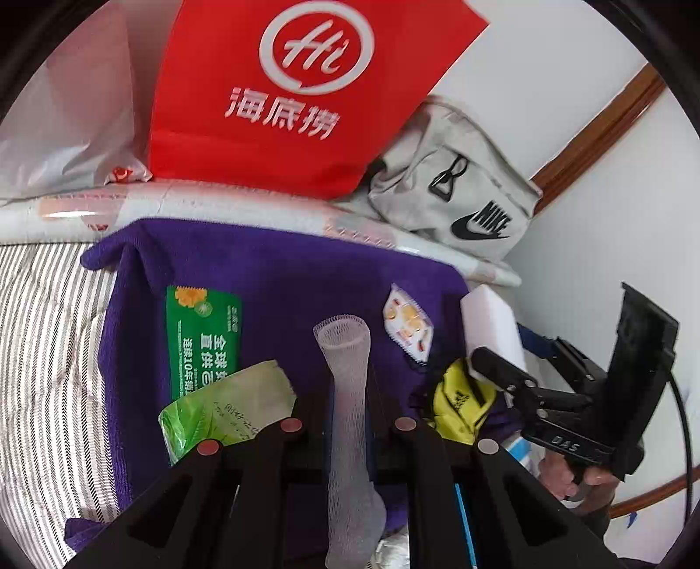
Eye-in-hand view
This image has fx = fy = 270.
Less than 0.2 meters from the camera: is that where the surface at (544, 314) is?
nope

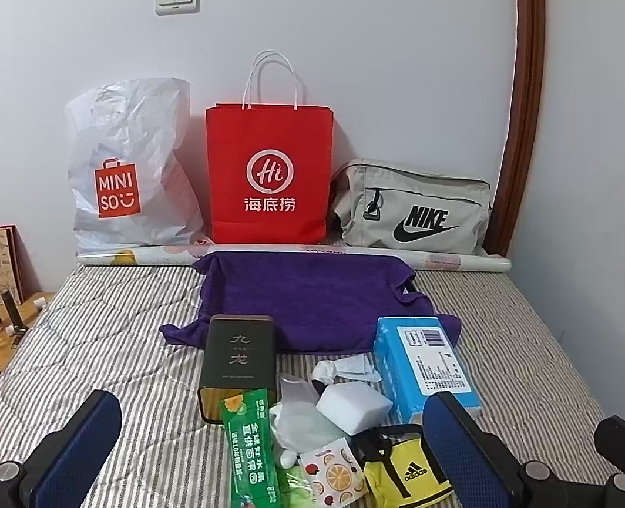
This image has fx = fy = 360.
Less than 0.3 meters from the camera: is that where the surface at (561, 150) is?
nope

